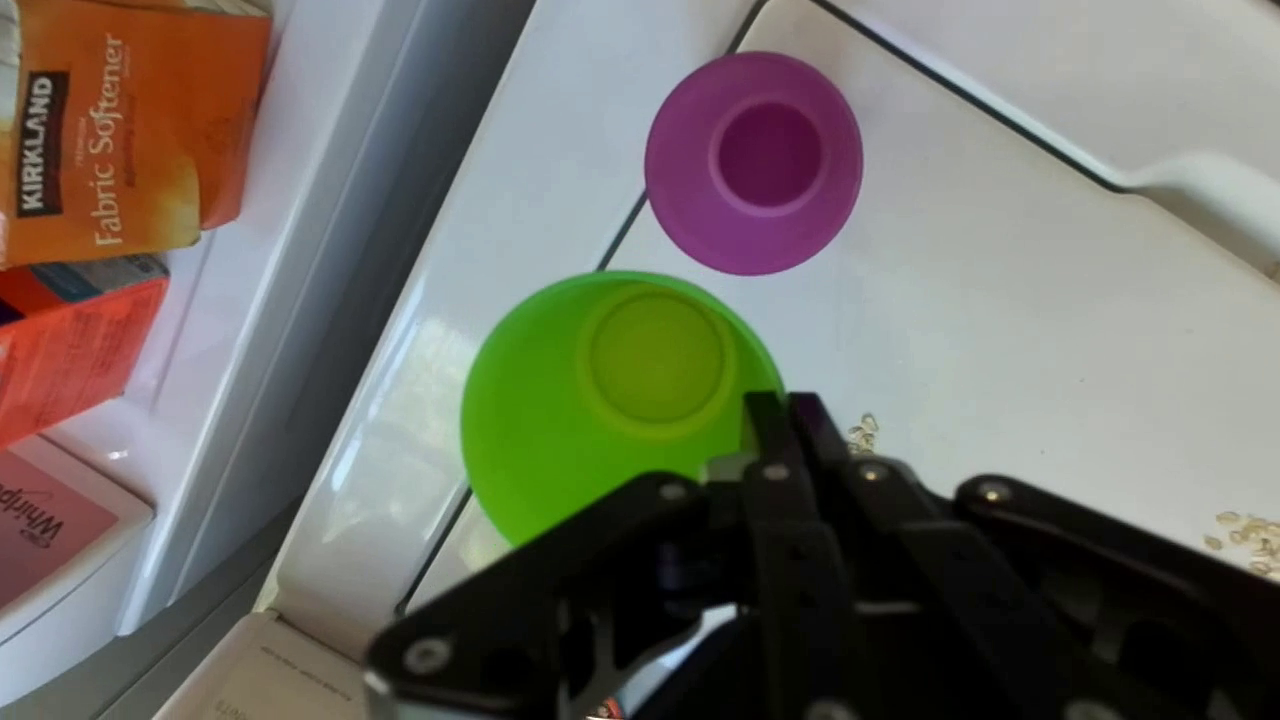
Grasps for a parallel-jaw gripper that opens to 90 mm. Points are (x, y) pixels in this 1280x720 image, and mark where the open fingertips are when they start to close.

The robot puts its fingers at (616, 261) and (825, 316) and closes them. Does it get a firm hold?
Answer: No

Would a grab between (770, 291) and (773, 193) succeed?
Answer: Yes

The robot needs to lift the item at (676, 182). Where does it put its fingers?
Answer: [[642, 127], [869, 180]]

